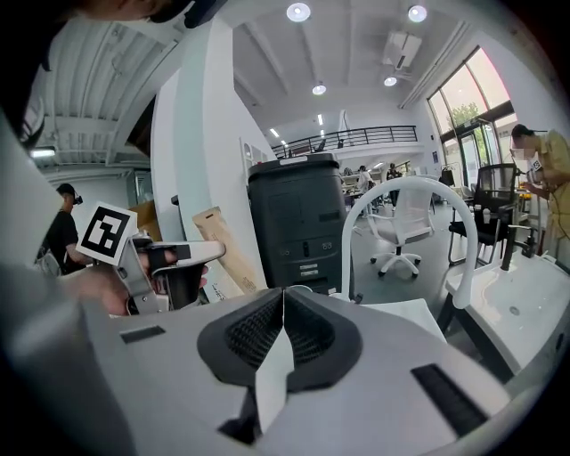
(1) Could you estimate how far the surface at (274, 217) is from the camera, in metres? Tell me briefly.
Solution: The depth is 0.678 meters.
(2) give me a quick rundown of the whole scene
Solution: Fisheye view over a gripper's closed jaws in a bright, high-ceilinged workspace with a railing at the back and big windows on the right. There's a tall black bin in the middle, a white arched tube and a white sink to its right, and office chairs behind. A hand holds a similar gripper device on the left, and people are standing at both sides.
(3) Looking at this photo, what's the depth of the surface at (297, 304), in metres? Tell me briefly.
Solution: Estimated at 0.084 meters.
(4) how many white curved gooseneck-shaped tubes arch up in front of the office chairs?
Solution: Just one
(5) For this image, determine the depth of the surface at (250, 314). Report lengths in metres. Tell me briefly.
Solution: The depth is 0.068 meters.
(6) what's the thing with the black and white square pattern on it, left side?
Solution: It's a fiducial marker cube mounted on a hand-held gripper device.
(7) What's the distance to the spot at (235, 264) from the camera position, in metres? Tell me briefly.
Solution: Estimated at 0.206 meters.
